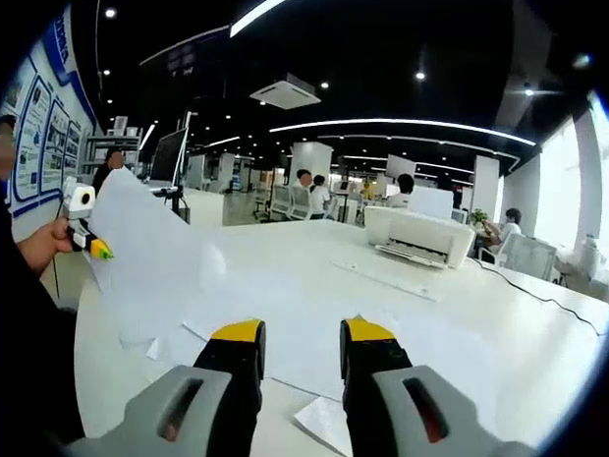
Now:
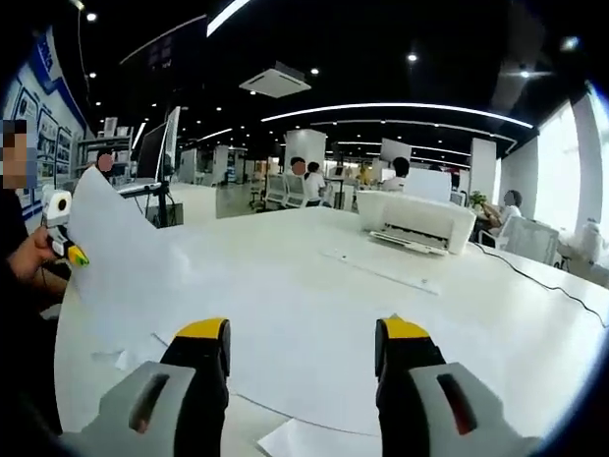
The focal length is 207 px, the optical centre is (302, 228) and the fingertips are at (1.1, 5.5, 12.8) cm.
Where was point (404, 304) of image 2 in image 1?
[407, 311]
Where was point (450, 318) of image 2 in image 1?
[448, 326]
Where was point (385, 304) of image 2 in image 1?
[390, 310]
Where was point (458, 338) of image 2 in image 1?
[455, 344]
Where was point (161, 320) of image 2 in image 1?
[190, 314]
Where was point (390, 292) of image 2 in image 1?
[395, 300]
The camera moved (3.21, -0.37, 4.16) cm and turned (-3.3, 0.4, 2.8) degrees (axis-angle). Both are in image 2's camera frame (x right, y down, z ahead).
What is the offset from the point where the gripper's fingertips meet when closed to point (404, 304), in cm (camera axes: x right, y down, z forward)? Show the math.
In image 1: (407, 311)
Lens distortion: too large to triangulate
Depth by eye ≈ 29.5 cm
Right of the camera ≈ 16.8 cm
Down from the camera ≈ 12.5 cm
Offset = (right, down, depth) - fingertips = (16.8, 12.5, 29.5) - (1.1, 5.5, 12.8) = (15.7, 7.0, 16.7) cm
Between the fingers? no
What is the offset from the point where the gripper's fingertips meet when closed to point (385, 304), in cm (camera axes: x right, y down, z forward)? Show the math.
In image 1: (390, 310)
Lens distortion: too large to triangulate
Depth by eye ≈ 29.5 cm
Right of the camera ≈ 13.2 cm
Down from the camera ≈ 12.2 cm
Offset = (right, down, depth) - fingertips = (13.2, 12.2, 29.5) - (1.1, 5.5, 12.8) = (12.1, 6.7, 16.7) cm
Between the fingers? no
